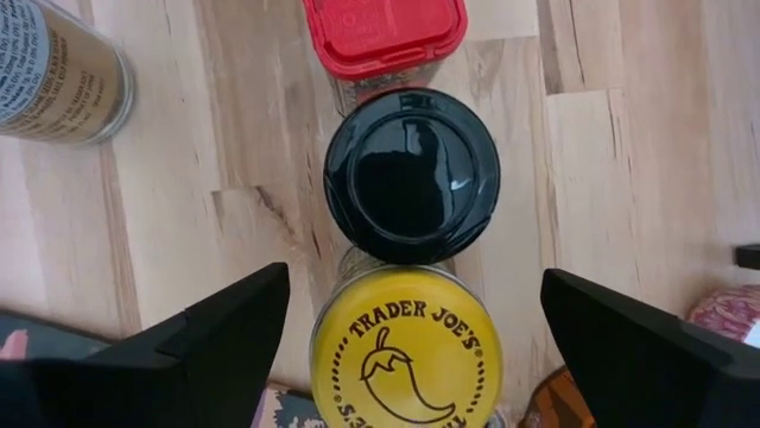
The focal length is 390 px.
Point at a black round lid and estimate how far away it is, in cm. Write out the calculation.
Pixel: (412, 172)
Endpoints: (324, 176), (499, 176)
Apparent size = 499 − 324 = 175 px
Actual size ≈ 4.3 cm
Depth = focal length × actual size / apparent size = 390 × 4.3 / 175 = 9.6 cm
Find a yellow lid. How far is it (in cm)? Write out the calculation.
Pixel: (407, 348)
Endpoints: (312, 347), (500, 347)
Apparent size = 500 − 312 = 188 px
Actual size ≈ 4.7 cm
Depth = focal length × actual size / apparent size = 390 × 4.7 / 188 = 9.8 cm
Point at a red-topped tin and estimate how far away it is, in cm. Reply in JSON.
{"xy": [384, 41], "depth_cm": 11.5}
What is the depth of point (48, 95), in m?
0.141
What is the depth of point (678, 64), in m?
0.203
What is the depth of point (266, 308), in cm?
8.9
